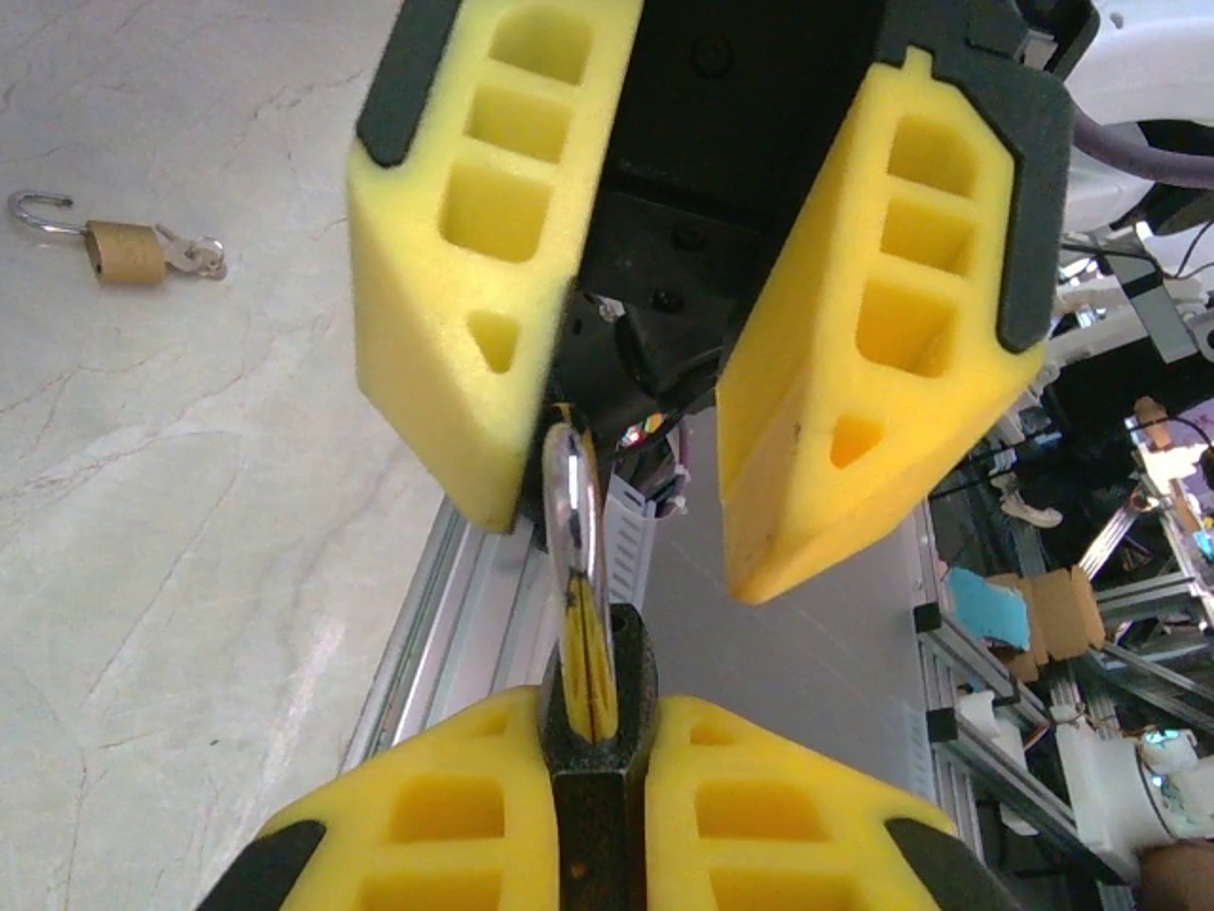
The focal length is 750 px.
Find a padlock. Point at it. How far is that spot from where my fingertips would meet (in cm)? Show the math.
Where the fingertips would meet: at (602, 740), depth: about 9.3 cm
Padlock: at (124, 251), depth: about 30.1 cm
Forward = object depth - fingertip depth = 30.1 - 9.3 = 20.8 cm
Right of the fingertips: about -19.3 cm
Down from the fingertips: about -11.9 cm
Distance = sqrt(forward^2 + right^2 + down^2) = sqrt(20.8^2 + (-19.3)^2 + (-11.9)^2) = 30.8 cm
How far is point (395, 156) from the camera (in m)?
0.07
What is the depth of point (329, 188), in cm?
41.0
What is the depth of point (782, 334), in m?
0.09
